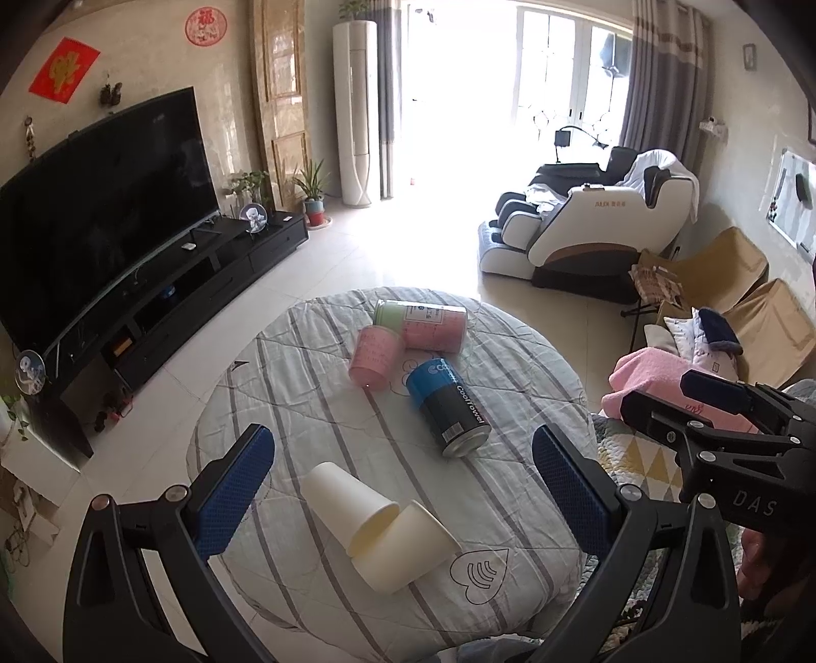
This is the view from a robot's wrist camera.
est. length of the small pink plastic cup:
3.4 in
width of the small pink plastic cup:
2.2 in
the small pink plastic cup distance from lens:
15.9 in
the grey-striped quilted cloth depth estimate:
15.8 in
